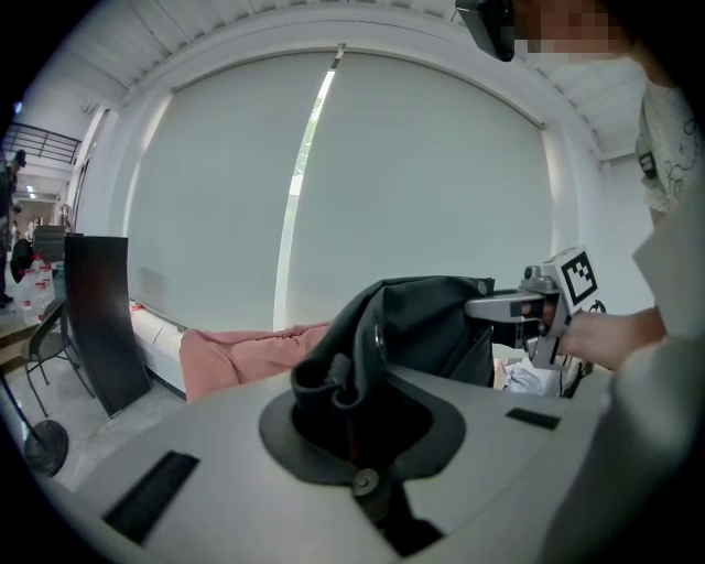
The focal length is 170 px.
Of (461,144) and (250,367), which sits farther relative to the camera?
(461,144)

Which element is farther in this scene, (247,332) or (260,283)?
(260,283)

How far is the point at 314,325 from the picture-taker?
565 millimetres

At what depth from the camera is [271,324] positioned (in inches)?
32.99

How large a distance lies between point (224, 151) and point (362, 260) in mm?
1075

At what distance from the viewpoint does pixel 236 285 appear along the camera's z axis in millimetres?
807

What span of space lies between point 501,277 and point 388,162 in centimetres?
91.8

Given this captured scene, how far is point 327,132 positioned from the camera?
70.1 cm

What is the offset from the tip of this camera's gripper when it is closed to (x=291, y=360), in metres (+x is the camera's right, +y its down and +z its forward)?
(-0.185, 0.173, 0.318)

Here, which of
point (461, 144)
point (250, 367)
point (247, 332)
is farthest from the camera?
point (461, 144)

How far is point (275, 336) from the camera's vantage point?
0.46 metres

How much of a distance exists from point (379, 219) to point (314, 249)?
34.6 centimetres

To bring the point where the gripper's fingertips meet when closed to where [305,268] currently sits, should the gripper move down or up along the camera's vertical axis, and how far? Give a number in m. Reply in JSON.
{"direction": "up", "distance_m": 0.116}

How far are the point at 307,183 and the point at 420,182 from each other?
0.57 metres

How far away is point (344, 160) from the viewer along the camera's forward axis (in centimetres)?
72.7

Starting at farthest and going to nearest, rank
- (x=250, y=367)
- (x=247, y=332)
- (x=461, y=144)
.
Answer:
(x=461, y=144), (x=247, y=332), (x=250, y=367)

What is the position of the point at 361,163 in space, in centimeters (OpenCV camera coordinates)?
(3.9, -58.7, 73.0)

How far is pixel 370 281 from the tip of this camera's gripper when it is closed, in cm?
70.6

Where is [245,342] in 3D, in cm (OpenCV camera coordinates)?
(-29.5, 16.6, 38.9)

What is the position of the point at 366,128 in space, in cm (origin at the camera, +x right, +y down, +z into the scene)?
(6.5, -81.2, 69.9)

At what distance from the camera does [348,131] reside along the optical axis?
0.70m

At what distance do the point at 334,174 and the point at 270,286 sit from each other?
25.78 inches

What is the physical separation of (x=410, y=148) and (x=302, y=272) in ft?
2.84

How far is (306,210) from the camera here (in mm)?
762

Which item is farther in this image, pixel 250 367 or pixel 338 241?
pixel 338 241

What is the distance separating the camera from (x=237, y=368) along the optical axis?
13.39 inches

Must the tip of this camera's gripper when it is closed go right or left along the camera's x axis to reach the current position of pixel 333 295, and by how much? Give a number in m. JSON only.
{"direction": "left", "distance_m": 0.112}
